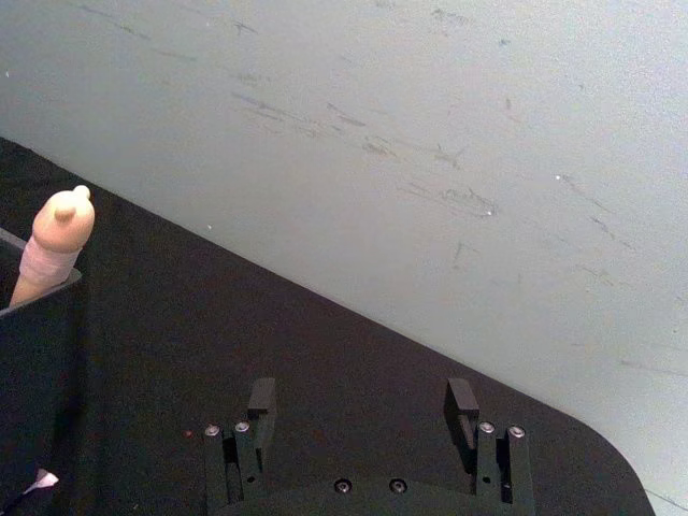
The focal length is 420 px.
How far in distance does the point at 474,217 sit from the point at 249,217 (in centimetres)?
23.1

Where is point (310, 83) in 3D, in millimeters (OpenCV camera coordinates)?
(-29, -161, 389)

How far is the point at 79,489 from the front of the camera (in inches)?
8.50

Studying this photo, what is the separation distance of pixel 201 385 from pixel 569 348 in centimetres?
34.0

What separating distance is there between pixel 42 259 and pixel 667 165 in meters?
0.415

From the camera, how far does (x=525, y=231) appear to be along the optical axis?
0.382m

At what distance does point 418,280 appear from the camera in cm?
42.7

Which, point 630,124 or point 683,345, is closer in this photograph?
point 630,124

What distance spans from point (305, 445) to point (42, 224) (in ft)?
0.702

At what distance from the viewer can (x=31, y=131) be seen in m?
0.498

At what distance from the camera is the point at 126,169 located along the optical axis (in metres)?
0.479

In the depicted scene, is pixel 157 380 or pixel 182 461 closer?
pixel 182 461

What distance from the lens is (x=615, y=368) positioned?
404mm

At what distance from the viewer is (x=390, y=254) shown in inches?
16.76

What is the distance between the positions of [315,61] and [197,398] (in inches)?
11.72

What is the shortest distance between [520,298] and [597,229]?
90mm

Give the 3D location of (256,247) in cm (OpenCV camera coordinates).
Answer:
(-9.4, -1.2, 46.7)

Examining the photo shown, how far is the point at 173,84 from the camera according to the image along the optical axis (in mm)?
426

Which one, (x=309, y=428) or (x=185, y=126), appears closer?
(x=309, y=428)

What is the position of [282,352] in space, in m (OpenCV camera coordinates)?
(-0.050, 0.078, 0.354)

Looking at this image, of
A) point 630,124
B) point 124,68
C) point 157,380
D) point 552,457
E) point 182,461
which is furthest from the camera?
point 124,68

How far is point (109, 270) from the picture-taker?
0.363m

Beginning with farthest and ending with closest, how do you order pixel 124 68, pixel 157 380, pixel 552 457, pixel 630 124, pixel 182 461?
1. pixel 124 68
2. pixel 552 457
3. pixel 630 124
4. pixel 157 380
5. pixel 182 461
